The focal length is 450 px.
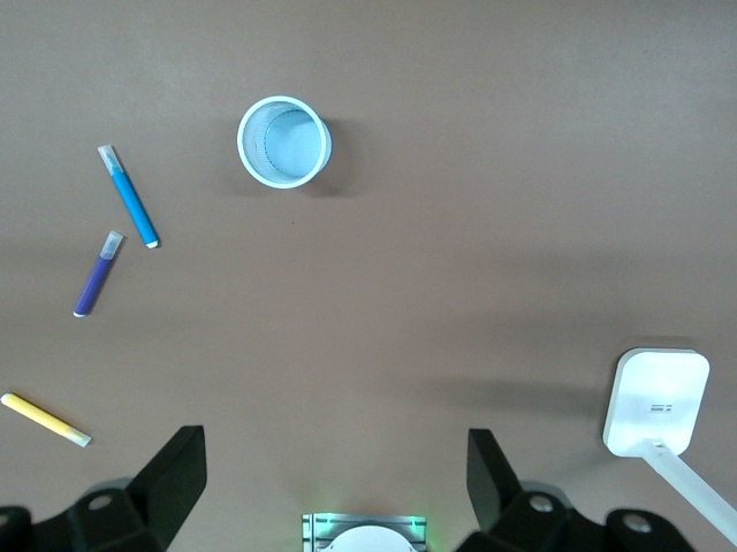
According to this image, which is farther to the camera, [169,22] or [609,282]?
[609,282]

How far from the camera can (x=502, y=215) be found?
0.560m

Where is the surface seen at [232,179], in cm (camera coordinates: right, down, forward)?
(-17.3, -12.2, 55.2)

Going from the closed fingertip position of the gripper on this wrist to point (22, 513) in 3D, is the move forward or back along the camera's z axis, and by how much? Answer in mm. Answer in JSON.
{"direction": "back", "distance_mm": 48}

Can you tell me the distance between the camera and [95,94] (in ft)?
1.728

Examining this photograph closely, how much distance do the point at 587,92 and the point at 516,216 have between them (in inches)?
6.43

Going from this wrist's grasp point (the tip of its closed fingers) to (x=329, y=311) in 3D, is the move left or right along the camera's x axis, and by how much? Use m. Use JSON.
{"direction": "left", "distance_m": 0.045}

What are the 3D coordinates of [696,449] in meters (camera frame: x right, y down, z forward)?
(0.479, 0.253, 0.651)

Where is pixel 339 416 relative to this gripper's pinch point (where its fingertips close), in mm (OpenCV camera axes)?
(-36, 142, 480)

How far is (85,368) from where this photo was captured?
0.628 metres

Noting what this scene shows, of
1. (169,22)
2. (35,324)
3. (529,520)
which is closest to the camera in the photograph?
(529,520)

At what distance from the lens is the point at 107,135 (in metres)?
0.539

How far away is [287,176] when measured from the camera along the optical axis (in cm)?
52.9

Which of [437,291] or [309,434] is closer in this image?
[437,291]

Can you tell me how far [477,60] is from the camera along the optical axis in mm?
511

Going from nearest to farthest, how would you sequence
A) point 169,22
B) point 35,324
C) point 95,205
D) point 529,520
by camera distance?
1. point 529,520
2. point 169,22
3. point 95,205
4. point 35,324

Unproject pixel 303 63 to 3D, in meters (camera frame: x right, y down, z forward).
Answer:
(-0.079, -0.248, 0.514)

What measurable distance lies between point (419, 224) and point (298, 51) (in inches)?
9.78

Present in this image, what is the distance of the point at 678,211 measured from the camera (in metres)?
0.556

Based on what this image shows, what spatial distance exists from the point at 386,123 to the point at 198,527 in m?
0.675

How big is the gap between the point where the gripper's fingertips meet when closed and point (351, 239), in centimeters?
42.2

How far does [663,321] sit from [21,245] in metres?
0.861

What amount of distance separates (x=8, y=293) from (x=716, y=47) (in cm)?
93.5

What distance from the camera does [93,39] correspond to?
0.510 meters

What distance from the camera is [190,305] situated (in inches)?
23.59

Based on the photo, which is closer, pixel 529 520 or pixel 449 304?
pixel 529 520

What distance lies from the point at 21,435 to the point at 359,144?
0.658 metres
